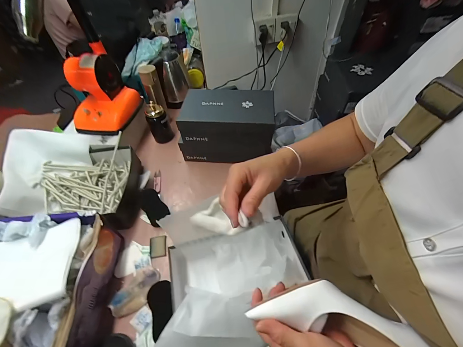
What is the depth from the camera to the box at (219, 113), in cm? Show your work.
Edge pixels: (177, 116), (274, 119)
Actual span across the line of sight ≈ 32.6 cm
Span in pixels = √((274 − 177)² + (119 − 116)²) = 97 px
Focal length ≈ 210 px
Distance from the camera = focal length × actual span ÷ span in pixels = 210 × 32.6 ÷ 97 = 70.6 cm
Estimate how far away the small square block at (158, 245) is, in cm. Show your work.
Edge pixels: (158, 236), (158, 258)
Actual span across the line of sight ≈ 6.1 cm
Span in pixels = 258 − 236 = 22 px
Distance from the camera = focal length × actual span ÷ span in pixels = 210 × 6.1 ÷ 22 = 58.2 cm
